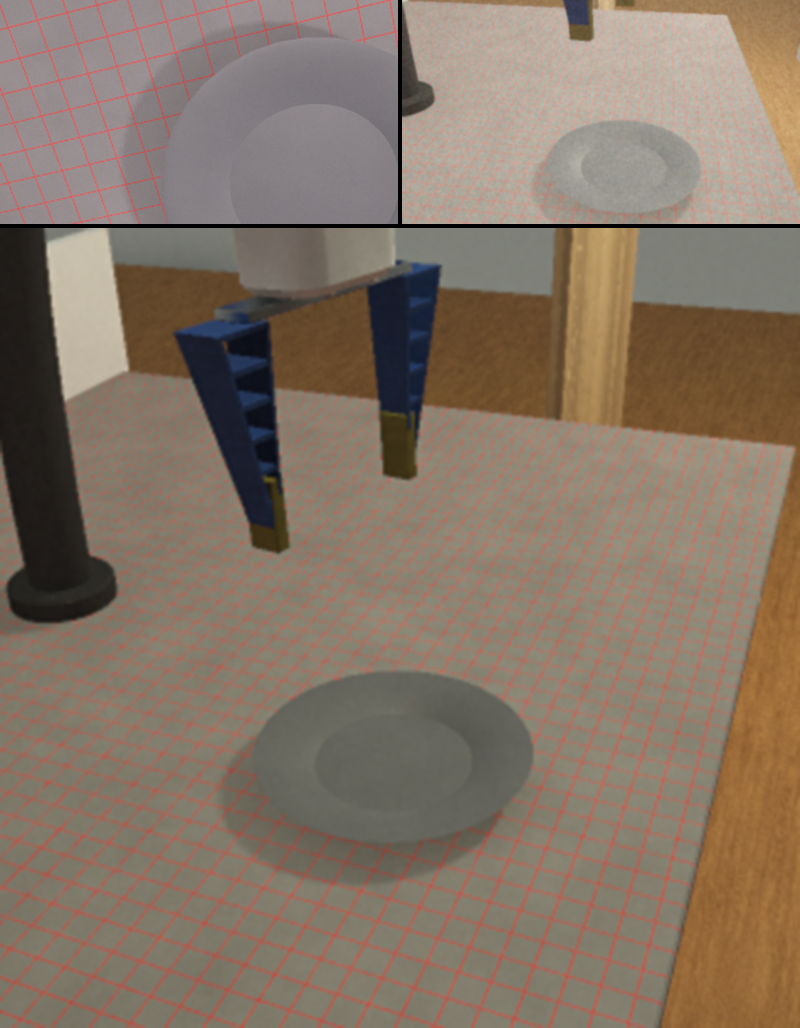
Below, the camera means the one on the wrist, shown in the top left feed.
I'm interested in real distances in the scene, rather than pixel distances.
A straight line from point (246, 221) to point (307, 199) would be 41 millimeters long.
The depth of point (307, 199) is 353 millimeters.
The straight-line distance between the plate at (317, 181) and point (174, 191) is 86 millimeters.
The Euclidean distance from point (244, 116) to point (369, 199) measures 93 millimeters.
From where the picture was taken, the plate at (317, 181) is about 349 millimeters away.
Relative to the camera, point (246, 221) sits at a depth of 362 millimeters.
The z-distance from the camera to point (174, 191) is 353 millimeters.
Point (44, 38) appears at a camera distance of 355 millimeters.
